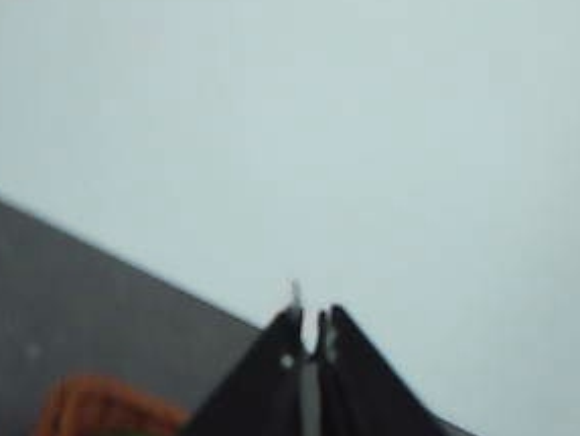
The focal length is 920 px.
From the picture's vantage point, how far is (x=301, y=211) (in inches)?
31.28

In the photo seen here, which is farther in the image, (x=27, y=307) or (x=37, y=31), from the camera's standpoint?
(x=37, y=31)

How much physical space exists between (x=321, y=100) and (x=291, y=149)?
4.9 centimetres

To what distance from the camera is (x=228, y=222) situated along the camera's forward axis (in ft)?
2.59

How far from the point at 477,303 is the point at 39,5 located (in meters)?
0.46

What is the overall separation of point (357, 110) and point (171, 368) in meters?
0.26

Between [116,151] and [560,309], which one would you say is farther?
[560,309]

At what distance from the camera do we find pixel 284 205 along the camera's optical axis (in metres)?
0.79

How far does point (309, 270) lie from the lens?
31.92 inches

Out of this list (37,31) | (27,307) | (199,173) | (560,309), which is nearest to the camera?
(27,307)

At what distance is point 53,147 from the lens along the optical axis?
75.4 centimetres

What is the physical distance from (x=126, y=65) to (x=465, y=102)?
289 mm

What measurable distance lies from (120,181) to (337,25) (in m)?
0.22

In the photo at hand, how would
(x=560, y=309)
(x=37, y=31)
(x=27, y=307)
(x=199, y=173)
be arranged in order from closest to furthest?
1. (x=27, y=307)
2. (x=37, y=31)
3. (x=199, y=173)
4. (x=560, y=309)

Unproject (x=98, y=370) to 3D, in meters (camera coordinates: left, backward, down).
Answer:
(0.122, -0.610, 0.096)

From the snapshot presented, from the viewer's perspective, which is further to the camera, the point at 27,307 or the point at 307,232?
the point at 307,232

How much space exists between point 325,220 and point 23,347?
0.30 m

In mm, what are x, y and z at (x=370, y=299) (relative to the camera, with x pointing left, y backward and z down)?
(-71, -825, 71)

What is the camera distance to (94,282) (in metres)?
0.72

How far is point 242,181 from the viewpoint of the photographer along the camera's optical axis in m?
0.78

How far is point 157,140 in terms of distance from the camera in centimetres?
76.2

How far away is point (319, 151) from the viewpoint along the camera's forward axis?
782 millimetres

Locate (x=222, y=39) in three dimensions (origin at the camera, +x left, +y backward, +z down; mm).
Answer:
(56, -745, -146)
